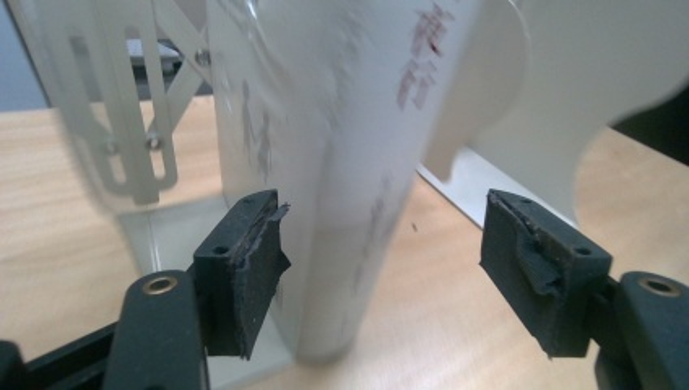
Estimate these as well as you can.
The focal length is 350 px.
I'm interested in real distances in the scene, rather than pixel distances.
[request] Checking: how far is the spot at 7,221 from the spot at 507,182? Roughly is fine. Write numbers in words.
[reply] thirty-eight centimetres
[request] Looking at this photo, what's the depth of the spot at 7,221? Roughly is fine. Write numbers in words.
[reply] twenty-one centimetres
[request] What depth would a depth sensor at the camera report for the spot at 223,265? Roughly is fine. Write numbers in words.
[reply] seven centimetres
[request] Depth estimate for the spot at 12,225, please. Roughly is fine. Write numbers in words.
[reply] twenty-one centimetres
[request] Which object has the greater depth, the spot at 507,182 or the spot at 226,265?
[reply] the spot at 507,182
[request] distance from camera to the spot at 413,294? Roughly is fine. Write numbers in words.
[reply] twenty-two centimetres
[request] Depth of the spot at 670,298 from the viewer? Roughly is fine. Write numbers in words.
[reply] six centimetres
